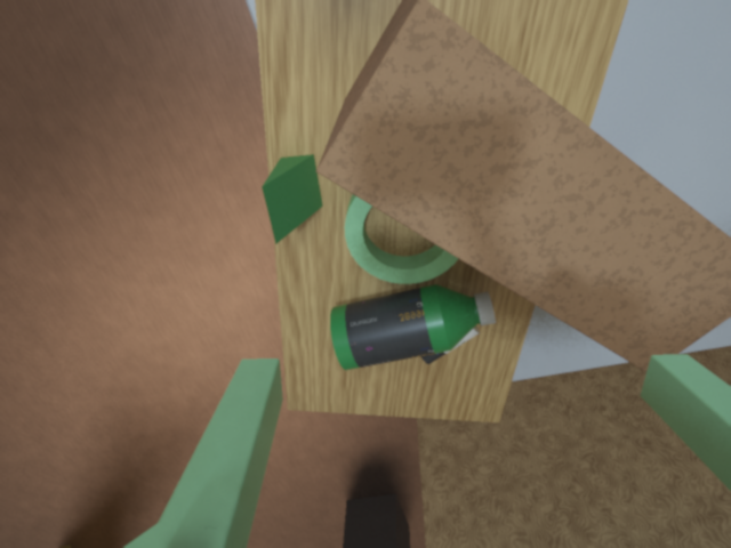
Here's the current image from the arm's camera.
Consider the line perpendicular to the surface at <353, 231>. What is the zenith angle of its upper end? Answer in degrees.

~0 deg

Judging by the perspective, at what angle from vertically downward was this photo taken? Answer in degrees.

~33 deg

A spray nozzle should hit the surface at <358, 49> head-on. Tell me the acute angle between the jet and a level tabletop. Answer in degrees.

~90 deg

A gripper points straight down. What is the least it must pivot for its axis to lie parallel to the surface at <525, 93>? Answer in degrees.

~90 deg

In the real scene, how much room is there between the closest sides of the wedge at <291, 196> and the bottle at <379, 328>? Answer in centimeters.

~10 cm

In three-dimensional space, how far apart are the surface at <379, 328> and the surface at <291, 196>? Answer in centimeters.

~14 cm

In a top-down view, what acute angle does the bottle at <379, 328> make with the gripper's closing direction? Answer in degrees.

~17 deg

